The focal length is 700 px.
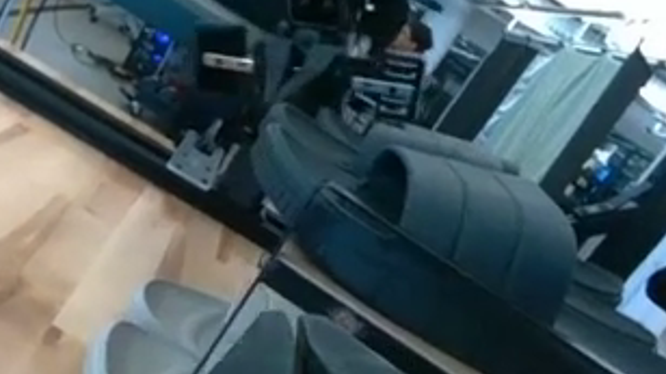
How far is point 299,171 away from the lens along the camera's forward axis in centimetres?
26.6

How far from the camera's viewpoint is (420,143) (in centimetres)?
37.5

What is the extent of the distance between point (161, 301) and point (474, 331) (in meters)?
0.236

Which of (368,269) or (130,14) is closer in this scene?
(368,269)

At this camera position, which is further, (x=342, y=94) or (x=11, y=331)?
(x=342, y=94)

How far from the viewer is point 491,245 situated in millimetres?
254

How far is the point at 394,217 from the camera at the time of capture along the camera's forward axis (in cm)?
26.4

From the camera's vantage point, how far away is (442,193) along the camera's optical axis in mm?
262

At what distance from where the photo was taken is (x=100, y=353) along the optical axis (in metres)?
0.342

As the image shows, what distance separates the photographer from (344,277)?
0.259 metres

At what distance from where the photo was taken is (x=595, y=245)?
76.4 centimetres

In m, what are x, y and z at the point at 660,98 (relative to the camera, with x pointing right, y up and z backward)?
(2.068, 0.560, -4.847)

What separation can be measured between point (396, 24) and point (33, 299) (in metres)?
0.367

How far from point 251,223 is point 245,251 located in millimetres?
54

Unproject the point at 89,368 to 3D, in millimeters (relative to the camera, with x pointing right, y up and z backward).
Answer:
(-123, -92, -337)

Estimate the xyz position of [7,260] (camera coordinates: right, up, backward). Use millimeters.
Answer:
(-205, -46, -415)

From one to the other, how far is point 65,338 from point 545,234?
10.53 inches

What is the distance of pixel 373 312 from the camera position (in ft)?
0.852

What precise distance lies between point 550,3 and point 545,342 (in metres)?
5.108

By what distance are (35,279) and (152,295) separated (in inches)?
2.90

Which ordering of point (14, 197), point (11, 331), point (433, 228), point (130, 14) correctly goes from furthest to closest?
point (130, 14)
point (14, 197)
point (11, 331)
point (433, 228)

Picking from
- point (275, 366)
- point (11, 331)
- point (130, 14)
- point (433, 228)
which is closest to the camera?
point (275, 366)
